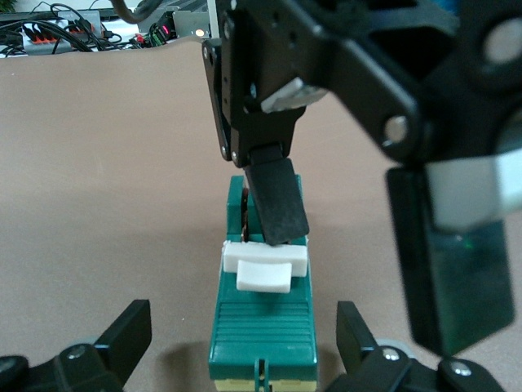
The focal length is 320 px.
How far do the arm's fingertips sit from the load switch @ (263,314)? That's about 3.4 centimetres.
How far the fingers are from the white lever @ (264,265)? Estimated at 4.2 centimetres.
